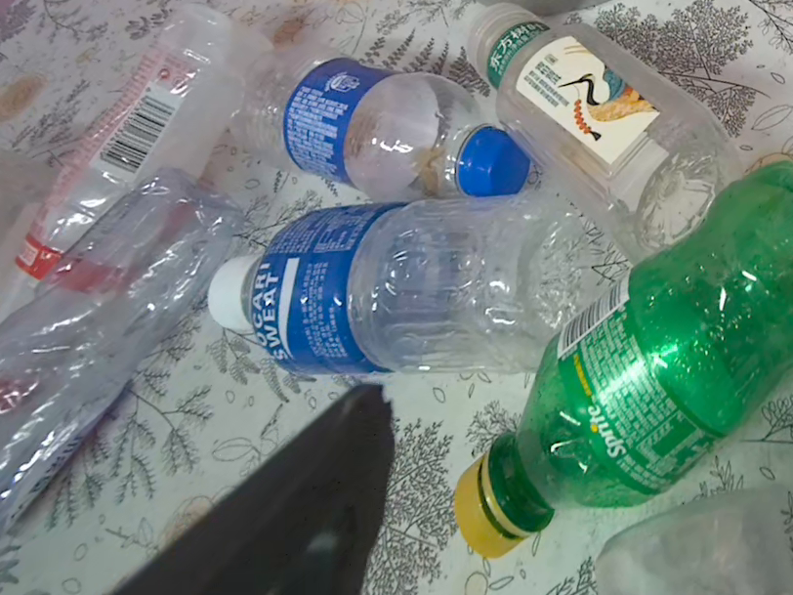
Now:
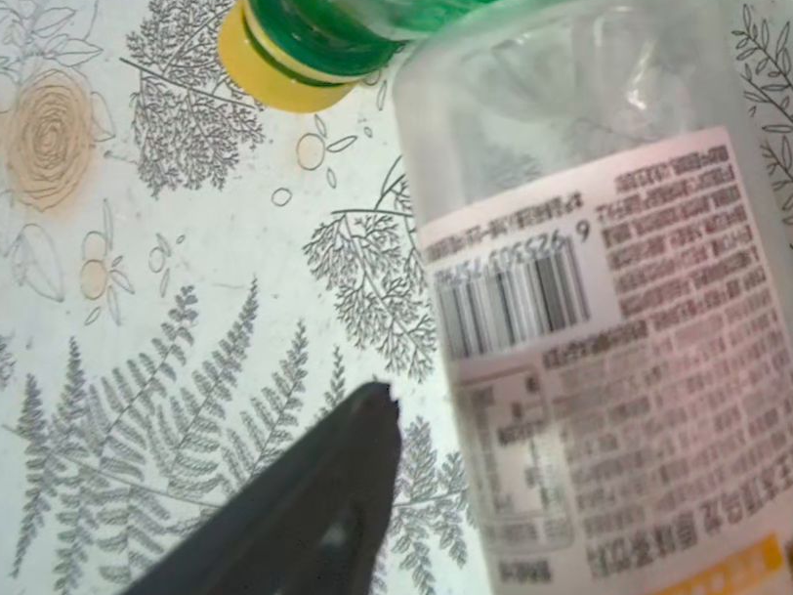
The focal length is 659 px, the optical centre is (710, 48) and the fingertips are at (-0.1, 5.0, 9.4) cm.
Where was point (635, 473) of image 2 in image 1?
out of view
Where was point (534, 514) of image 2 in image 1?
out of view
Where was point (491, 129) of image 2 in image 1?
[654, 589]
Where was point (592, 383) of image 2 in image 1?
out of view
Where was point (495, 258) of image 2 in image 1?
out of view
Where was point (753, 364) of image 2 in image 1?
out of view
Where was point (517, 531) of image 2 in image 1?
out of view
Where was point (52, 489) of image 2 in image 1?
out of view
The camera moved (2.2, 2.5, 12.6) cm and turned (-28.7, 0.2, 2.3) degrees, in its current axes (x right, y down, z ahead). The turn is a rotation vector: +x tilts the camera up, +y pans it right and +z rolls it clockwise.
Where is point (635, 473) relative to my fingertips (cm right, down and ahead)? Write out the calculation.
Match in image 1: out of view, so can't triangulate
Depth ≈ 8.2 cm
Right of the camera ≈ -0.9 cm
Down from the camera ≈ 4.9 cm
Offset = (right, down, depth) - fingertips = (-0.9, 4.9, 8.2) - (-0.1, 5.0, 9.4) = (-0.8, -0.1, -1.2) cm
Between the fingers? yes
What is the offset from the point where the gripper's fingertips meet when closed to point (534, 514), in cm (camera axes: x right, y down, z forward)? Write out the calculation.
Match in image 1: out of view, so can't triangulate
Depth ≈ 8.3 cm
Right of the camera ≈ -2.2 cm
Down from the camera ≈ 5.5 cm
Offset = (right, down, depth) - fingertips = (-2.2, 5.5, 8.3) - (-0.1, 5.0, 9.4) = (-2.1, 0.5, -1.1) cm
Between the fingers? maybe
